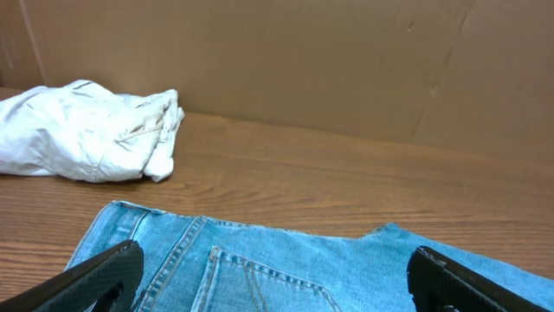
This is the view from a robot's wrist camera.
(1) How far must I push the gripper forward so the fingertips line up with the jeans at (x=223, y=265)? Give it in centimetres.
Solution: 12.6 centimetres
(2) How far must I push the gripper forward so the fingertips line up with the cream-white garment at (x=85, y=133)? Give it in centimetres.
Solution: 26.5 centimetres
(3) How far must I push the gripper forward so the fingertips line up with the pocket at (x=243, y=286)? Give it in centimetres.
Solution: 10.6 centimetres
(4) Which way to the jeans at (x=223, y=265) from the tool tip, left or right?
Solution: left
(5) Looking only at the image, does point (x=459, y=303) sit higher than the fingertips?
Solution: no
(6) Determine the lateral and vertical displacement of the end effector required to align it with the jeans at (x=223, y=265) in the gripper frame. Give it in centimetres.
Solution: 5.3 centimetres left, 14.1 centimetres down
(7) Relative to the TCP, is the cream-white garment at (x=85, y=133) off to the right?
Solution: no
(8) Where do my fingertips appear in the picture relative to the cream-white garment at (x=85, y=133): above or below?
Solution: below
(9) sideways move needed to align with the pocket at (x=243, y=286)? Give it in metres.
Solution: 0.032 metres left
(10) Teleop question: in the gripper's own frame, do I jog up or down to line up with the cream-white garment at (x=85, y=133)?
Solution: down
